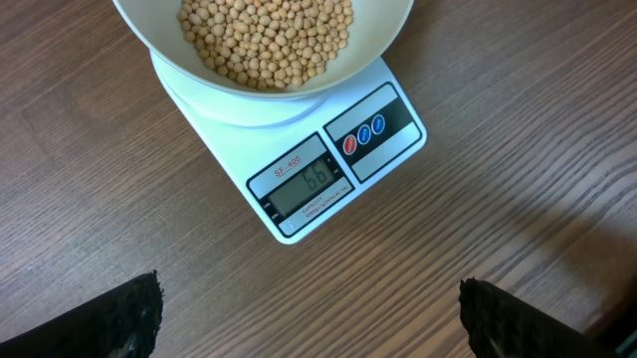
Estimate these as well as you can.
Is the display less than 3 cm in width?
yes

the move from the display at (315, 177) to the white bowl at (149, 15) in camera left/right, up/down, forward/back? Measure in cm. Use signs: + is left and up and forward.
9.2, 9.1, -7.1

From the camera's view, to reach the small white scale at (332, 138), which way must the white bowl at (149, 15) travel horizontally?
right

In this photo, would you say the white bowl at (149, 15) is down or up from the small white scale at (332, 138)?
up

